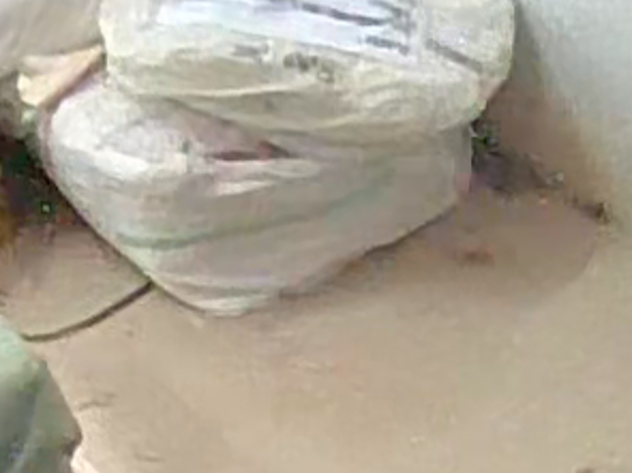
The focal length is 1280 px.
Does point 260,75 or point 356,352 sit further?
point 356,352

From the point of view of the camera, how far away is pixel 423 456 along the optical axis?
1.311 m

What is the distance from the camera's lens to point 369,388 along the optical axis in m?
1.394

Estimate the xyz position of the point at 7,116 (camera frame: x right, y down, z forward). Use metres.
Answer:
(-0.332, -0.128, 1.406)

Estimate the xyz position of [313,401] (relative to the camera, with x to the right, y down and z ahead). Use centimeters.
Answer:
(-0.2, 17.8, 137.6)

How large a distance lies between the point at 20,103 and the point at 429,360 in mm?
523

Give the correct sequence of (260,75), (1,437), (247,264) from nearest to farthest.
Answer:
(1,437), (260,75), (247,264)

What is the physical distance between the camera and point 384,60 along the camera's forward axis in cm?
129.7

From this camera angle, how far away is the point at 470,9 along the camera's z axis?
1.365 meters

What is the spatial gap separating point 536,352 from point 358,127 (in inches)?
13.42

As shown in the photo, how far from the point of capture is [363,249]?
1436 mm

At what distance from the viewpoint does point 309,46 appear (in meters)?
1.275

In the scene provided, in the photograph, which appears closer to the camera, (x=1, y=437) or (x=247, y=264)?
(x=1, y=437)

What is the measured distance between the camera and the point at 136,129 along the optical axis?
1.341 metres

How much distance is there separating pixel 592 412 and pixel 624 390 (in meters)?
0.049

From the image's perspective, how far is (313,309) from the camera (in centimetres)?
146.2

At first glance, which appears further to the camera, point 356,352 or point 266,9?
point 356,352

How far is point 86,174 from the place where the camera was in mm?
1365

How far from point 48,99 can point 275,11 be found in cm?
27.4

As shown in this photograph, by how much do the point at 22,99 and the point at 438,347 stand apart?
52.6 centimetres

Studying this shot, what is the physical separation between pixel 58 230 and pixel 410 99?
43.6cm

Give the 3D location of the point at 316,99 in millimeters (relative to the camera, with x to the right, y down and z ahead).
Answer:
(0, -134, 1282)

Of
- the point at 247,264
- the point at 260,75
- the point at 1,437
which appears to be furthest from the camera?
the point at 247,264
